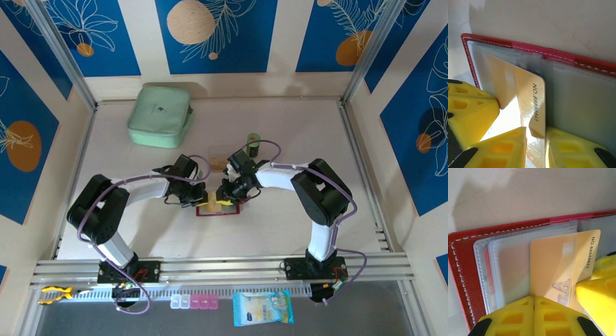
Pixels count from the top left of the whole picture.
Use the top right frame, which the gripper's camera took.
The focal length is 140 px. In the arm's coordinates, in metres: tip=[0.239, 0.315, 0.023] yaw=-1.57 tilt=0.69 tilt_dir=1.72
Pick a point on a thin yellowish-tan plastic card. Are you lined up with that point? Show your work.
Thin yellowish-tan plastic card: pixel (524, 91)
Going straight down, the gripper lands at: (536, 133)
Error right in the image: about -0.009 m
Error up in the image: about 0.030 m
Image right, in the arm's axes = (cos(yaw), sin(yaw)) = (cos(-1.57), sin(-1.57)) = (0.001, -1.000)
Image up, in the arm's axes = (-sin(yaw), cos(yaw)) = (1.000, 0.001)
Move = error right * image right + error up * image up = -0.009 * (0.001, -1.000) + 0.030 * (1.000, 0.001) = (0.030, 0.009) m
Goal = tip + move = (0.239, 0.315) + (0.030, 0.009) = (0.269, 0.324) m
Length of the move = sqrt(0.030^2 + 0.009^2) = 0.031 m
Lined up (within 0.02 m)? 0.031 >= 0.02, so no
